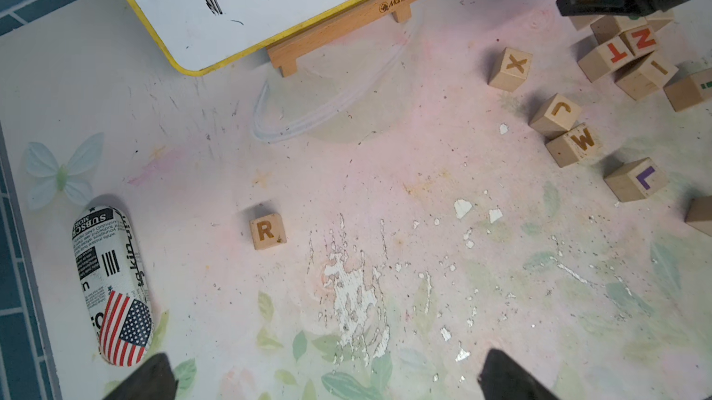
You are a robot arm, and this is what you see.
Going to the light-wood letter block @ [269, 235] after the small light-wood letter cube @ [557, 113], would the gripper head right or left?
left
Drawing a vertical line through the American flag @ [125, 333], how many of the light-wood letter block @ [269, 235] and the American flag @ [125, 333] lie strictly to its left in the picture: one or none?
none
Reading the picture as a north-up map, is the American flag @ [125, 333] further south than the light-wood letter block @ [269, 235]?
yes
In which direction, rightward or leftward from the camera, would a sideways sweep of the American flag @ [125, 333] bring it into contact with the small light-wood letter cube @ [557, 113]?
rightward
